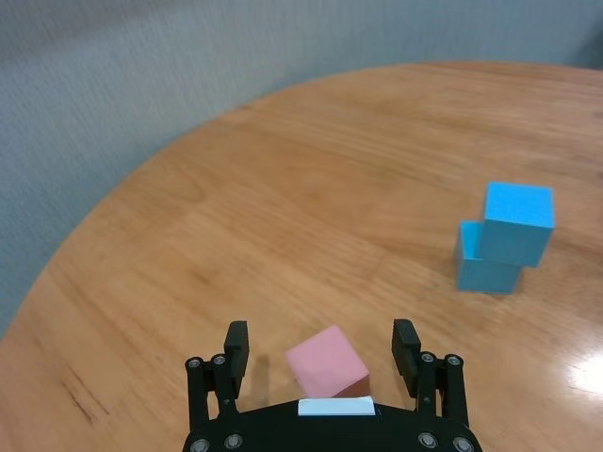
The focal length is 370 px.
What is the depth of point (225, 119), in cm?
42.7
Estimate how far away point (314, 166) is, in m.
0.34
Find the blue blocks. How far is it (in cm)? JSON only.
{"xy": [505, 236], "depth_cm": 18.3}
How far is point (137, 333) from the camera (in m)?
0.24
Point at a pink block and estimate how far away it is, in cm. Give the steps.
Pixel: (327, 363)
Edge pixels: (302, 387), (359, 355)
Size in the image = √((359 - 302)² + (387 - 355)²) = 65 px
True size ≈ 3.0 cm
Distance from the camera = focal length × true size / size in the image = 370 × 3.0 / 65 = 17.1 cm
